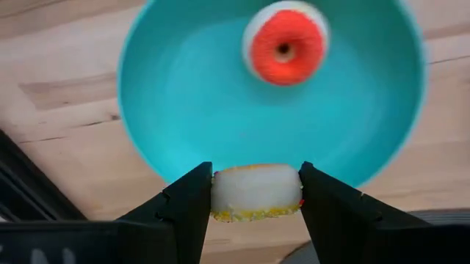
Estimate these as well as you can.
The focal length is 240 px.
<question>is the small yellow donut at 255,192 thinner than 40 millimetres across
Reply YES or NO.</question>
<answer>YES.</answer>
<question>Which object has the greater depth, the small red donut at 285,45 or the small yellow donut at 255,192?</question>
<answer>The small red donut.</answer>
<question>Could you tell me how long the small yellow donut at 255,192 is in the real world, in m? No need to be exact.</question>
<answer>Around 0.03 metres.</answer>
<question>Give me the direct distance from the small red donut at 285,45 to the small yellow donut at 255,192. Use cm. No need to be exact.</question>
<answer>Around 9 centimetres.</answer>
